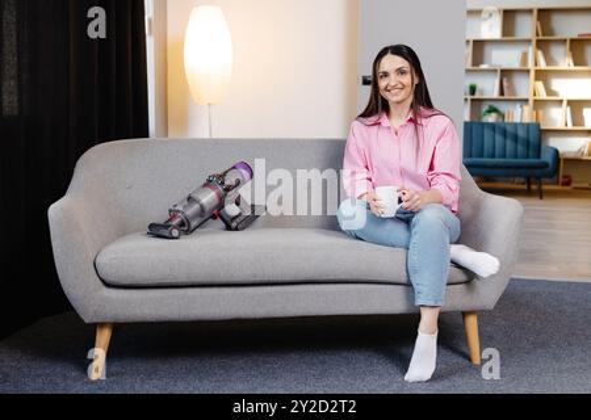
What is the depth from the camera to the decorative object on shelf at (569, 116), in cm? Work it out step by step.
Edges: (567, 105), (569, 127)
Real size parallel to the image plane ≈ 24.6 cm
Size in pixels = sqrt((569 - 567)^2 + (127 - 105)^2) = 22 px
Focal length ≈ 760 px
Depth = focal length * real size / size in pixels = 760 * 24.6 / 22 = 849.8 cm
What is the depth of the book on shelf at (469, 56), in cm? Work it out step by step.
Edges: (468, 45), (468, 67)
Real size parallel to the image plane ≈ 25.2 cm
Size in pixels = 67 - 45 = 22 px
Depth = focal length * real size / size in pixels = 760 * 25.2 / 22 = 870.5 cm
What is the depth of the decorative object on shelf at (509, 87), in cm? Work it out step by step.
Edges: (507, 77), (508, 97)
Real size parallel to the image plane ≈ 22.7 cm
Size in pixels = sqrt((508 - 507)^2 + (97 - 77)^2) = 20 px
Depth = focal length * real size / size in pixels = 760 * 22.7 / 20 = 862.6 cm
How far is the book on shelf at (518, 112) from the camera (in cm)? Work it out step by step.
Edges: (518, 103), (517, 122)
Real size parallel to the image plane ≈ 21.2 cm
Size in pixels = sqrt((518 - 517)^2 + (122 - 103)^2) = 19 px
Depth = focal length * real size / size in pixels = 760 * 21.2 / 19 = 848.0 cm
